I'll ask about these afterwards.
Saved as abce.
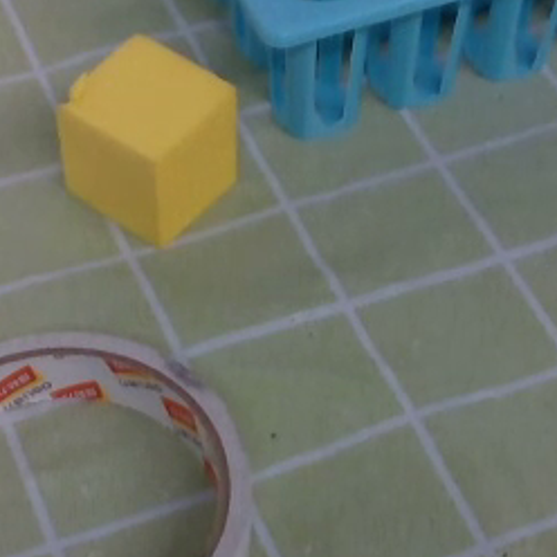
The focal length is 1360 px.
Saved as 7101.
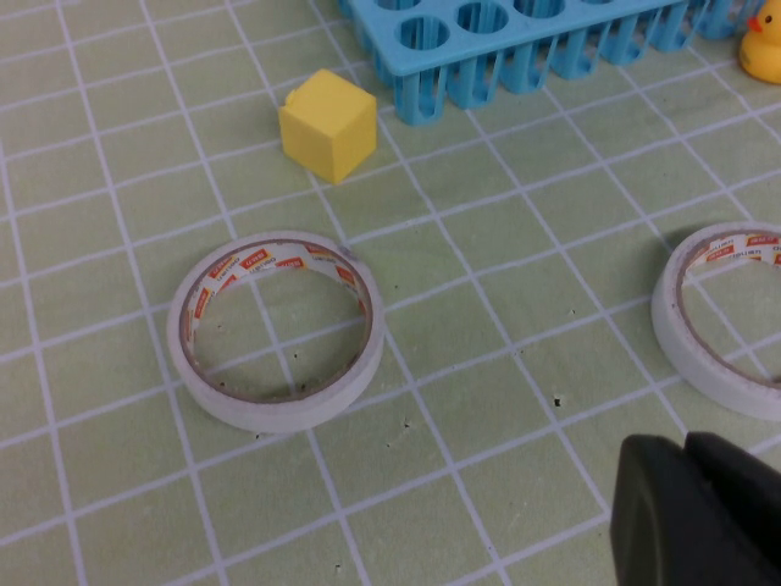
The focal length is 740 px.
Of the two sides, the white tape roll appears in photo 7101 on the left.
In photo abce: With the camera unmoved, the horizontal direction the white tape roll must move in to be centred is right.
